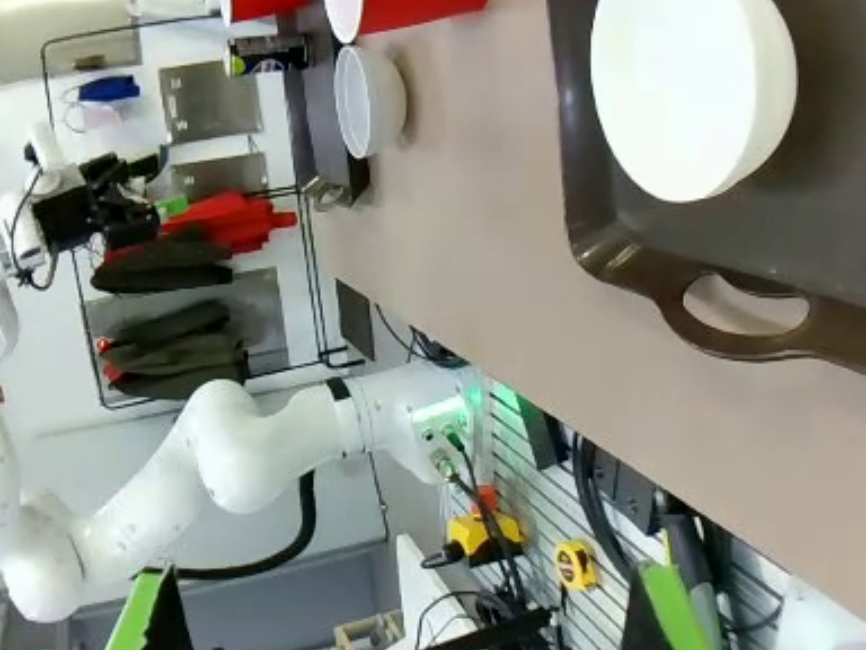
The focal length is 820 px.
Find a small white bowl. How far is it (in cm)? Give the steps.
Location: (370, 100)
Opposite edges: (369, 50), (369, 154)
Size in the image = 154 - 50 = 104 px
Physical size ≈ 10.1 cm
Distance = focal length × physical size / size in the image = 820 × 10.1 / 104 = 79.6 cm
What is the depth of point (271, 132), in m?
4.178
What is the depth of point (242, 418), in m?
1.085
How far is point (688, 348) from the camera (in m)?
0.440
